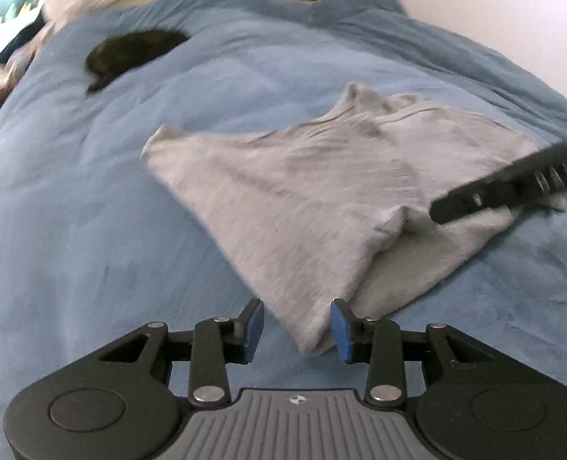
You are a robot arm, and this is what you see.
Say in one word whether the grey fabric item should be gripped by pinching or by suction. Pinching
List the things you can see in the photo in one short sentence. A grey garment and a small dark item lie on blue bedding, with black gripper parts in the foreground.
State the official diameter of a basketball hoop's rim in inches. 18 inches
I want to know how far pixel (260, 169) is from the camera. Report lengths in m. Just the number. 0.243
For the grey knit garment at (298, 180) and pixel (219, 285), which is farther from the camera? grey knit garment at (298, 180)
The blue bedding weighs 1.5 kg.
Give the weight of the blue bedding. 1.5 kg
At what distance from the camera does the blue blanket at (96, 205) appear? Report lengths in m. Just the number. 0.255
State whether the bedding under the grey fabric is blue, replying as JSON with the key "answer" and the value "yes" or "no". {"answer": "yes"}
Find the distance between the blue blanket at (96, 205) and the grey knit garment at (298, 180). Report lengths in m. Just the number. 0.197
